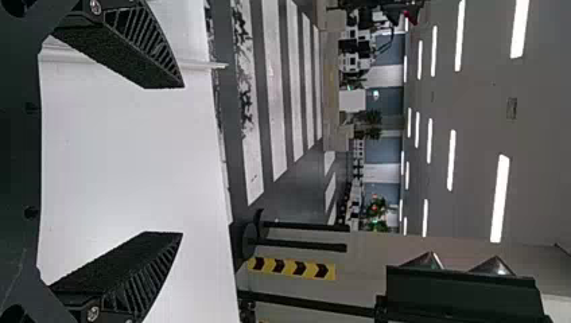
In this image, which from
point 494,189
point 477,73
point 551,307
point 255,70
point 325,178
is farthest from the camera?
point 325,178

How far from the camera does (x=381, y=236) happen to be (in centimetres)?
298.8

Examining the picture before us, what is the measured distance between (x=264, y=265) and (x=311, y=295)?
0.48 m

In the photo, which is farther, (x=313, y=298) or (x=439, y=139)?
(x=439, y=139)

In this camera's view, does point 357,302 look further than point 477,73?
No

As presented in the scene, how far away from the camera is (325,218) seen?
7105mm

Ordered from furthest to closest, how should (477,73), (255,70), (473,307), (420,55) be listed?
(420,55)
(477,73)
(255,70)
(473,307)

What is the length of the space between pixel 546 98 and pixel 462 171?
2703 millimetres

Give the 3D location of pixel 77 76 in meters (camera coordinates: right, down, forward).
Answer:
(-0.246, -0.100, 0.342)

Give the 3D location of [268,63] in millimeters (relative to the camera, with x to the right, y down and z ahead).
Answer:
(-184, -1044, 3160)

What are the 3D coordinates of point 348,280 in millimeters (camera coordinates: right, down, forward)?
(514, 994, 2395)

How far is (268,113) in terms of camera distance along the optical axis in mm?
3178

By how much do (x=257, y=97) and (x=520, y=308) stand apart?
7.982 feet

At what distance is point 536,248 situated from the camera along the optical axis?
8.435 feet

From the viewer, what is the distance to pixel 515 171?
335.3 centimetres

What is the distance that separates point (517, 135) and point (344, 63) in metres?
6.13

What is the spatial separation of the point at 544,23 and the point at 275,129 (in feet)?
9.47

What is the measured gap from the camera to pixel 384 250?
2.71 meters

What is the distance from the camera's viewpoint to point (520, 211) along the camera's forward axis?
10.510 ft

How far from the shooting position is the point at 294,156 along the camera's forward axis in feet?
13.91

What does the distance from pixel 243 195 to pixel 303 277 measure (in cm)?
88.3

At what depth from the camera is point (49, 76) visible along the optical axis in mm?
313
